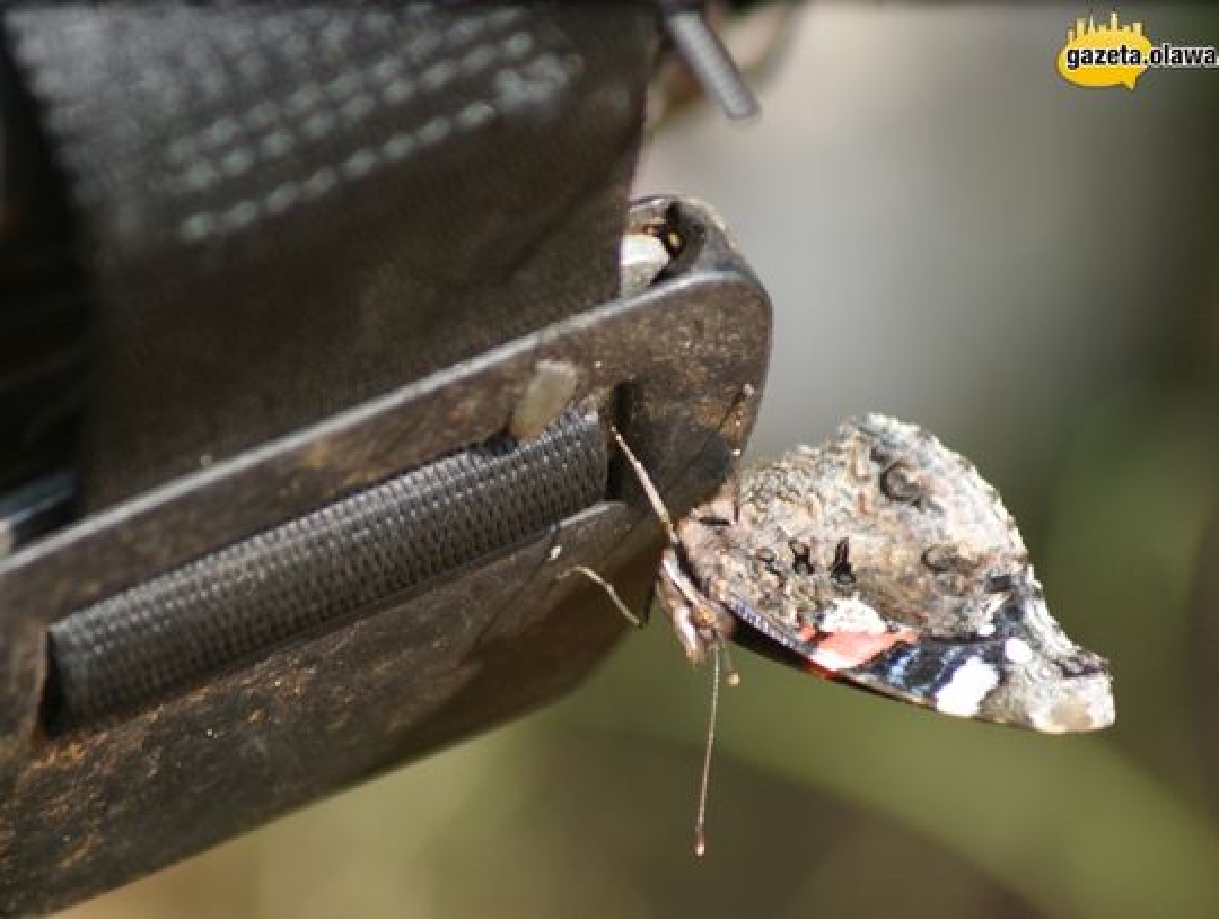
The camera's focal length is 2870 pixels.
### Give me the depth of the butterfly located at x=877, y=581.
~0.189 m

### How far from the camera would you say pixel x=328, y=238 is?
~0.144 m

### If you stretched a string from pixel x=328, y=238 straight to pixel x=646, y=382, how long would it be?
~0.023 m

